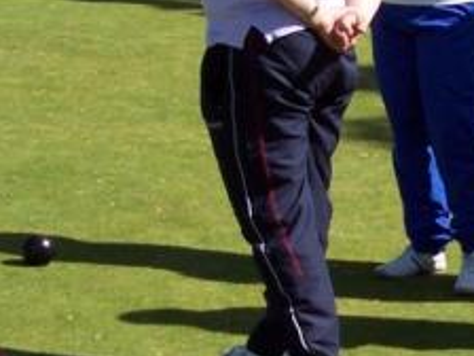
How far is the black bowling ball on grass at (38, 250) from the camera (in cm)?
689.8
